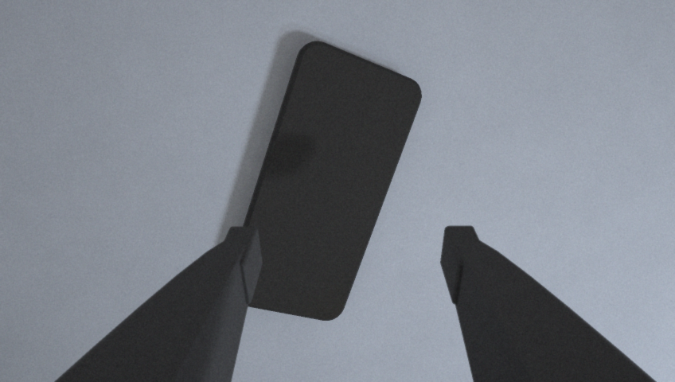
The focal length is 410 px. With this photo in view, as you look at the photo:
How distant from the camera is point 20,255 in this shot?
19.4cm

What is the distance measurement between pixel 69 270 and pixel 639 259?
0.362 metres

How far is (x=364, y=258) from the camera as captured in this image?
24.1cm

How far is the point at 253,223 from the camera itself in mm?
210

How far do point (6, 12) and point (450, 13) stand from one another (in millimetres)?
204

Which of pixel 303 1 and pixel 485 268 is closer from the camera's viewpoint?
pixel 485 268

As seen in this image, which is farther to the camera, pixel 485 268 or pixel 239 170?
pixel 239 170

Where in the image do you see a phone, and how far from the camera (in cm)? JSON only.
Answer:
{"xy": [326, 177], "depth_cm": 21.4}

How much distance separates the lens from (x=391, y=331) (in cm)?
25.8

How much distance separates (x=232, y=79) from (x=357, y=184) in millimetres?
82

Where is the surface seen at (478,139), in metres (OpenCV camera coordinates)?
(0.083, -0.030, 0.241)

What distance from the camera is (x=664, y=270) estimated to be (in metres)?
0.307

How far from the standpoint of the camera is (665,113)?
0.271 m

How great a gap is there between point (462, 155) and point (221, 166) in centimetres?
13.6

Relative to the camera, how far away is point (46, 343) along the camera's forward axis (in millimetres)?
207

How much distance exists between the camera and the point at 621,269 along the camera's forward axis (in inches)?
11.62

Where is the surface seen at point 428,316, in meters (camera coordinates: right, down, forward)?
(0.058, 0.080, 0.262)
